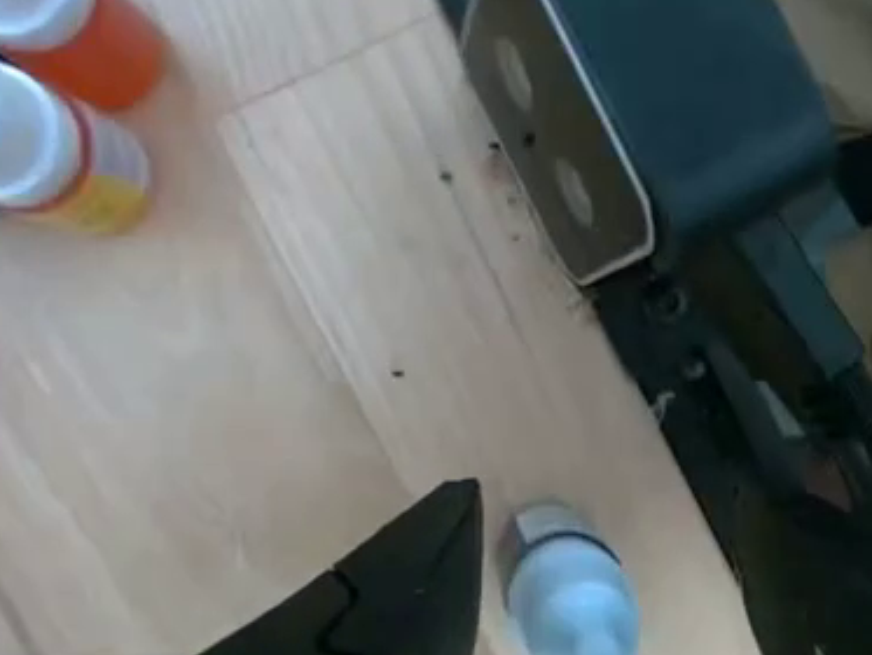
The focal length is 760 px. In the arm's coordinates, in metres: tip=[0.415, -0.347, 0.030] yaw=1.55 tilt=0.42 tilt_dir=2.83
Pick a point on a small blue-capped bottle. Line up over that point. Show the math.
Small blue-capped bottle: at (569, 600)
Going straight down, the gripper lands at: (576, 478)
Gap right in the image ≈ -0.008 m
Gap up in the image ≈ -0.011 m
Image right, in the arm's axes = (cos(yaw), sin(yaw)) = (cos(1.55), sin(1.55)) = (0.021, 1.000)
Image up, in the arm's axes = (-sin(yaw), cos(yaw)) = (-1.000, 0.021)
Move = gap right * image right + gap up * image up = -0.008 * (0.021, 1.000) + (-0.011) * (-1.000, 0.021) = (0.011, -0.008) m
Target = tip + move = (0.415, -0.347) + (0.011, -0.008) = (0.426, -0.355) m
Distance to move = sqrt(0.011^2 + (-0.008)^2) = 0.014 m
Lined up to begin with (within 0.02 m)? 0.014 < 0.02, so yes
